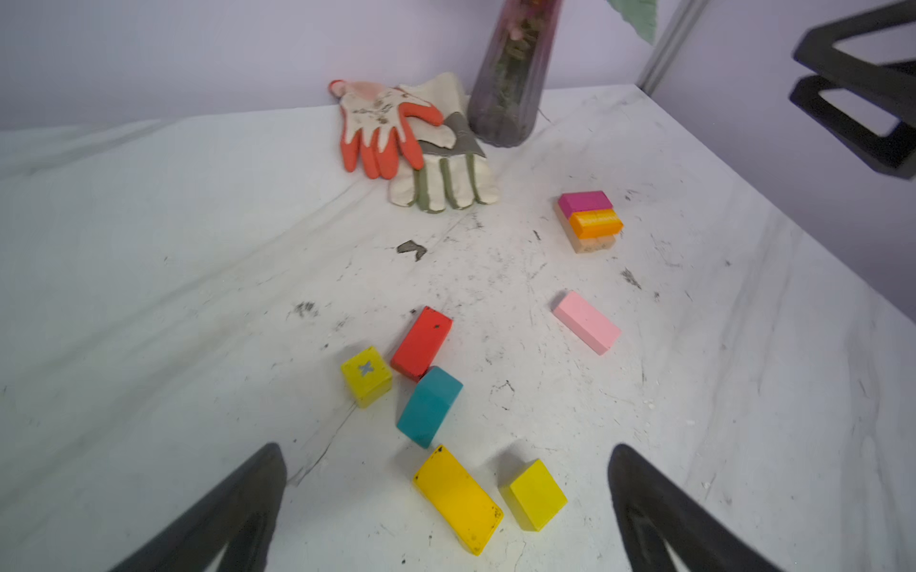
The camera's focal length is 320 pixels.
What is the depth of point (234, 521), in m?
0.074
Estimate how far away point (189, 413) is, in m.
0.240
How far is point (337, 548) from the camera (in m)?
0.211
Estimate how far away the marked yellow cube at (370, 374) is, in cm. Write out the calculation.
Physical size ≈ 3.1 cm
Opposite edges: (349, 388), (386, 365)
Size in pixels = √((386 - 349)² + (388 - 365)²) = 44 px
Depth = focal length × physical size / size in pixels = 320 × 3.1 / 44 = 22.5 cm
